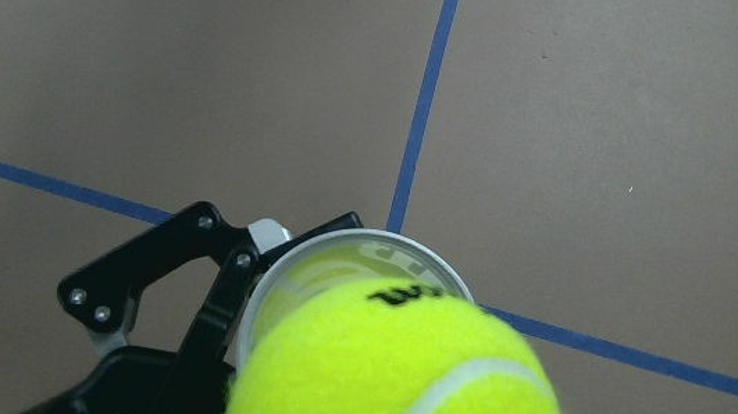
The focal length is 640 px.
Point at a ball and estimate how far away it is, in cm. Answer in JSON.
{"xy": [389, 384], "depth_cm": 11.0}
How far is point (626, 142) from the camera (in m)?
0.43
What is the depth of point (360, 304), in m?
0.12
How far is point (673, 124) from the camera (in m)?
0.44
